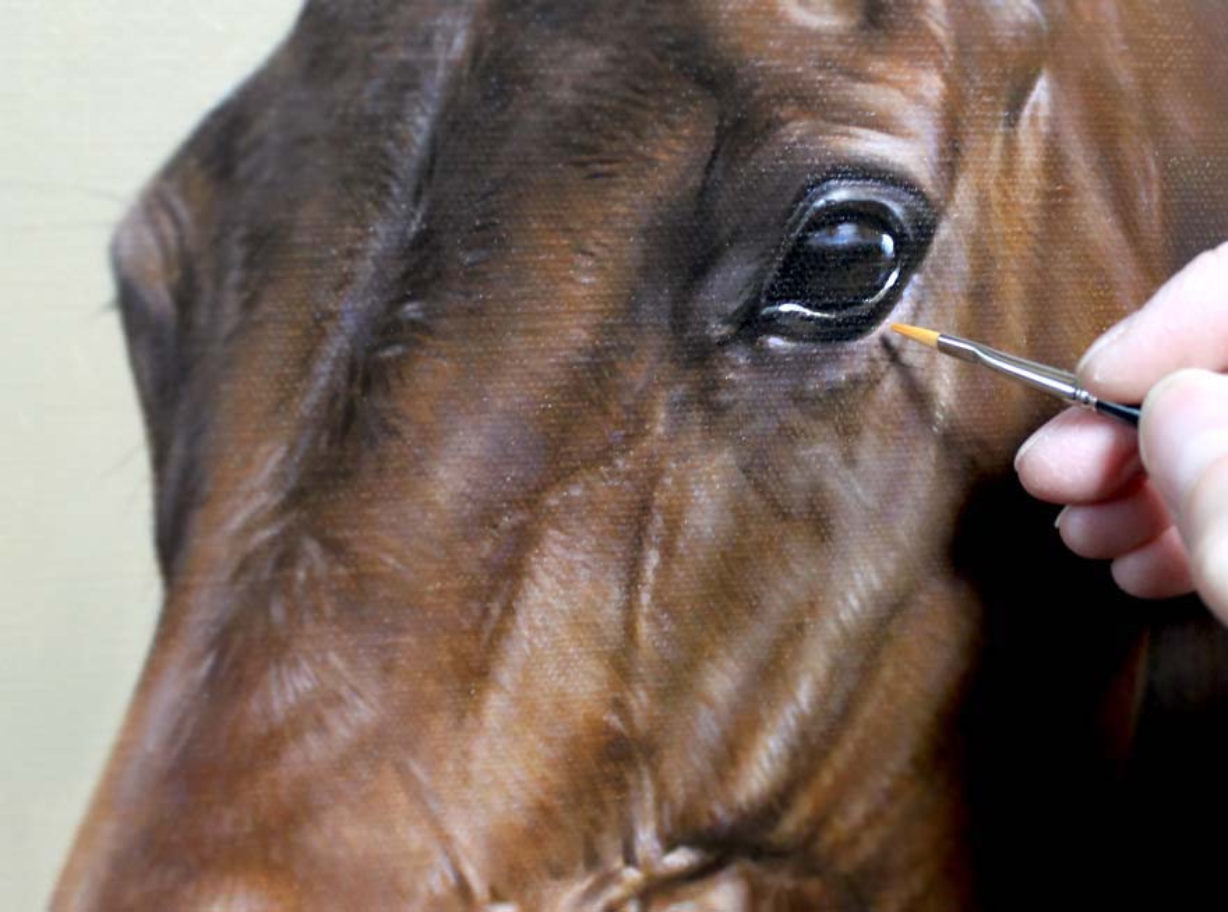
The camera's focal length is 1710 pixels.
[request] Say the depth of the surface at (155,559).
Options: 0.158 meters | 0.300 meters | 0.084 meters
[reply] 0.300 meters
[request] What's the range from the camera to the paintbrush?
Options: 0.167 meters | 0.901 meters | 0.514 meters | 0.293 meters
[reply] 0.293 meters
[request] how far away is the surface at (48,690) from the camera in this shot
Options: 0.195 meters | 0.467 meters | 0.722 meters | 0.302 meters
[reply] 0.302 meters
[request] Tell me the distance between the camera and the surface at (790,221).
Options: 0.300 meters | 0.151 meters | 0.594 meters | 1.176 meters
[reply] 0.300 meters
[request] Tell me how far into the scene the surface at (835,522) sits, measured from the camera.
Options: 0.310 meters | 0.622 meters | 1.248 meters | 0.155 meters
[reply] 0.310 meters
